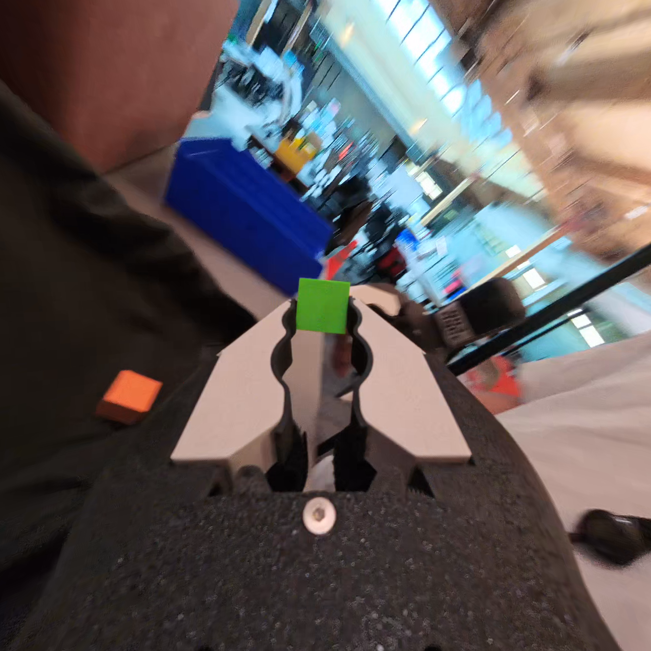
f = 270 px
larger camera distance the black garment near 70,281 or the pale table near 141,183: the pale table
range to the blue bin near 239,211: 43.4 cm
deeper of the green cube near 322,306 and the spot at 31,337: the spot at 31,337
